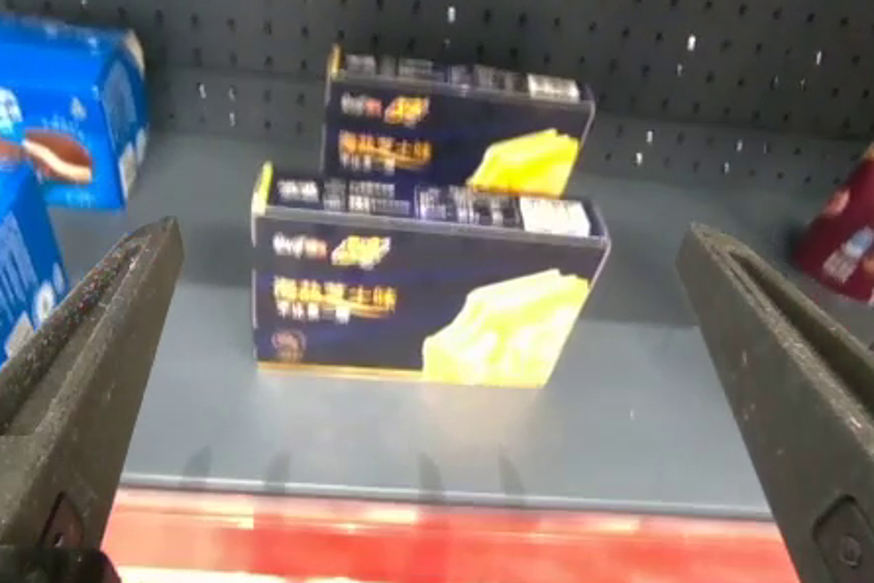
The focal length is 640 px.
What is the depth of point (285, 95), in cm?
48.3
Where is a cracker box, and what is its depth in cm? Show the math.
Pixel: (425, 279)
Opposite edges: (256, 264), (586, 300)
Size in the image = √((586 − 256)² + (300 − 264)²) = 332 px
True size ≈ 15.7 cm
Depth = focal length × true size / size in the image = 640 × 15.7 / 332 = 30.3 cm
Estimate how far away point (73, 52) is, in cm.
38.4
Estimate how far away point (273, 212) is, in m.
0.273
